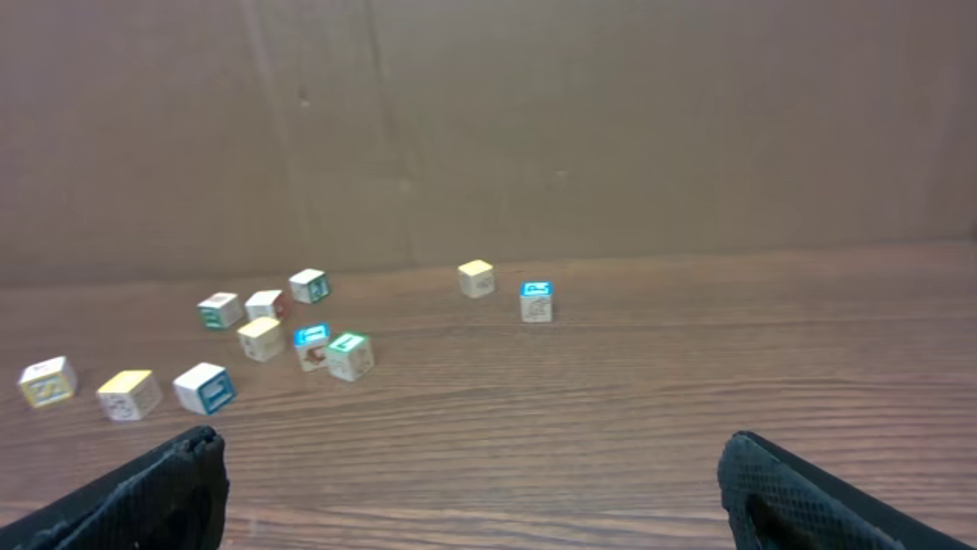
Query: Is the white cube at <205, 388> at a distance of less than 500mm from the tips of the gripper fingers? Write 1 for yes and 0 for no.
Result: 1
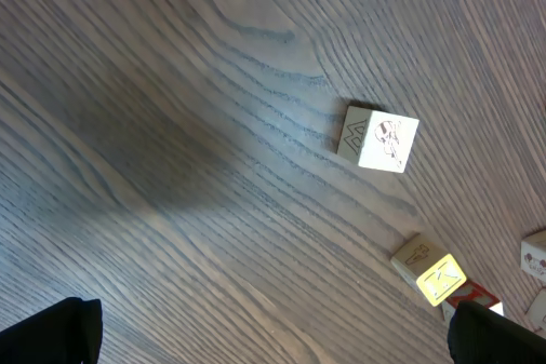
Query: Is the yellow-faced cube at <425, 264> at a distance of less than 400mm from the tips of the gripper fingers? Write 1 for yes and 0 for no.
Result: 1
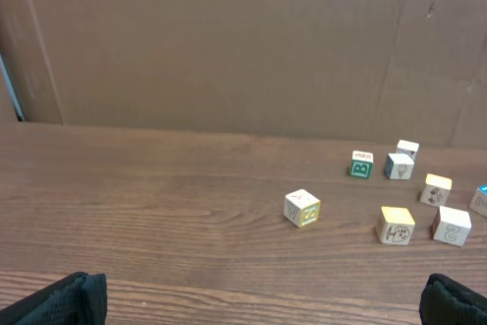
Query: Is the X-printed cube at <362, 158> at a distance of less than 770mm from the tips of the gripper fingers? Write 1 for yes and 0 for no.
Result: 1
